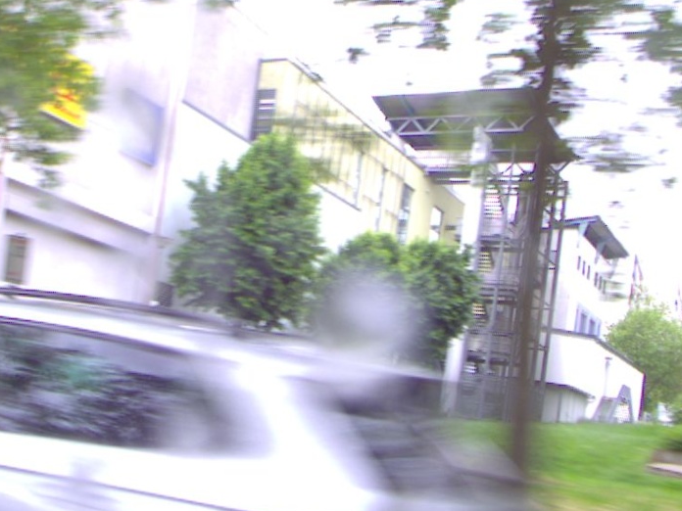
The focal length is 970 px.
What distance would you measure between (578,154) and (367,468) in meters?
3.60

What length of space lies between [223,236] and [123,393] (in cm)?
2717

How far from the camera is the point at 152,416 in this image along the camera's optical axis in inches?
112

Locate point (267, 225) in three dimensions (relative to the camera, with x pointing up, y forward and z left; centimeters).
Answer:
(86, 3006, 236)

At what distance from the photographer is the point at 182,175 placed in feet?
110

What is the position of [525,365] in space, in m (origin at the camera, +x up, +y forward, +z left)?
(-0.62, 5.76, -1.05)

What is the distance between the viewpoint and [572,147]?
582 cm

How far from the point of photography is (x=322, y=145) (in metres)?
8.28

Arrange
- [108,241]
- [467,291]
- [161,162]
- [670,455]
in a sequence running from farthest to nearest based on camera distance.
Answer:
1. [467,291]
2. [161,162]
3. [108,241]
4. [670,455]

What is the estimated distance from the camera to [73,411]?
9.82ft

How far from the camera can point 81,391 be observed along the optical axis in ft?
9.34

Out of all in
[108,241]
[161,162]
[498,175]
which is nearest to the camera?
[498,175]

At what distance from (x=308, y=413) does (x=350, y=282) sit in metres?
35.9

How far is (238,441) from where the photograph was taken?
279 centimetres

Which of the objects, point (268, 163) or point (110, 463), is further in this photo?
point (268, 163)

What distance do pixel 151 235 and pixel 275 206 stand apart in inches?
169

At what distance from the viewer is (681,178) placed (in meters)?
10.5

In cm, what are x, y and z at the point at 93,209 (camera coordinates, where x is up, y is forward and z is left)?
(133, 2867, 748)

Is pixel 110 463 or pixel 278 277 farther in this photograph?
pixel 278 277

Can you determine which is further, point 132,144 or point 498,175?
point 132,144

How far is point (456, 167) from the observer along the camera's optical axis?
10.9 meters

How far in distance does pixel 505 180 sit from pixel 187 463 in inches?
317

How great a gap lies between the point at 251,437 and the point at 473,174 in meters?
8.13
